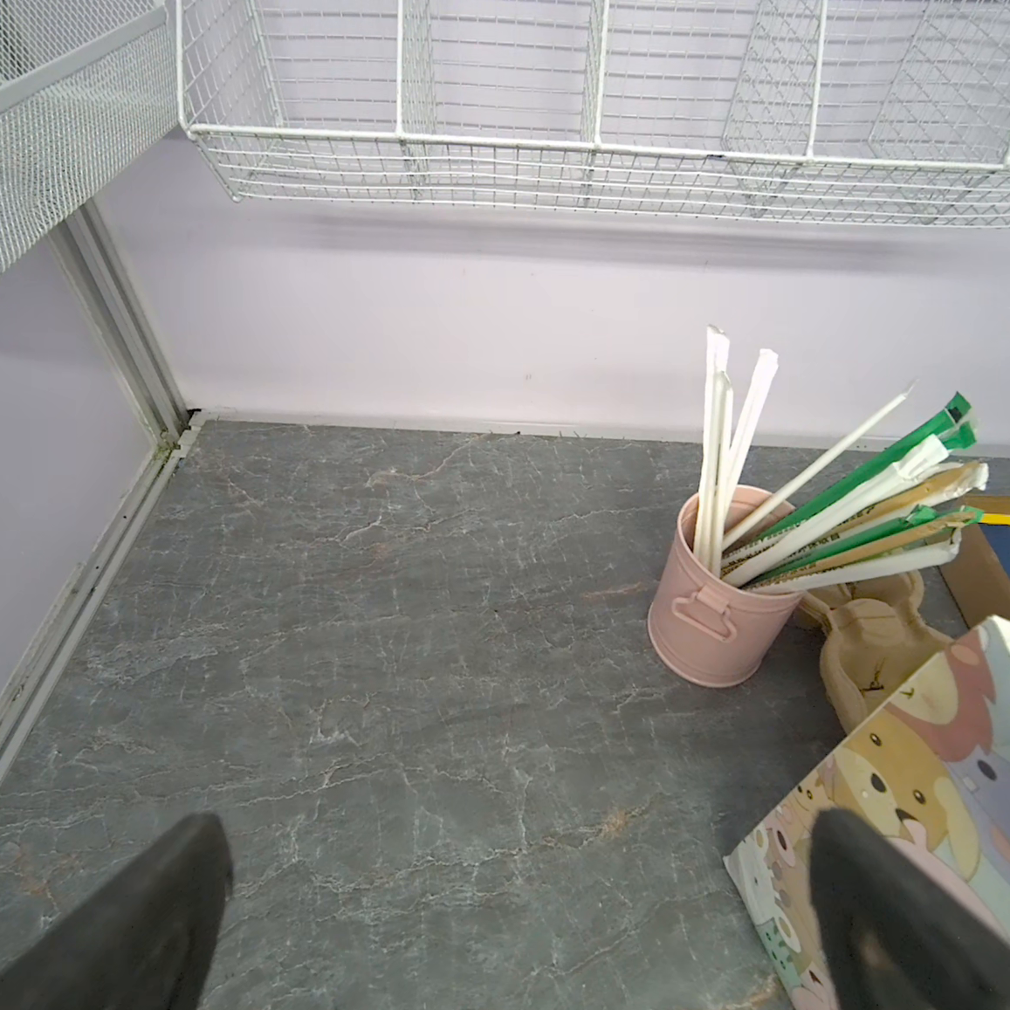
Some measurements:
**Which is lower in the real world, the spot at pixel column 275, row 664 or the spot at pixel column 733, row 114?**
the spot at pixel column 275, row 664

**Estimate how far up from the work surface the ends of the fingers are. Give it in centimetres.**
roughly 31.4 centimetres

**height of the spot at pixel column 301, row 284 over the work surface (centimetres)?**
roughly 13.0 centimetres

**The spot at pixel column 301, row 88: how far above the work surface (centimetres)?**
roughly 28.2 centimetres

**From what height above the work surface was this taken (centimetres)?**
roughly 41.8 centimetres

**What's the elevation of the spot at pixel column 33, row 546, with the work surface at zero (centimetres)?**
roughly 1.8 centimetres

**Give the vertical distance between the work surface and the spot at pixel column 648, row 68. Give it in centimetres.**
roughly 30.0 centimetres

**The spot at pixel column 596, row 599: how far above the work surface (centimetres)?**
roughly 0.0 centimetres

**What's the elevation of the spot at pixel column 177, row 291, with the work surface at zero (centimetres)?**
roughly 12.0 centimetres

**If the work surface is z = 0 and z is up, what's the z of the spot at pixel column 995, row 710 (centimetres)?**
roughly 24.7 centimetres

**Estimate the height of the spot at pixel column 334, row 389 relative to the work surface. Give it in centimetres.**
roughly 1.9 centimetres

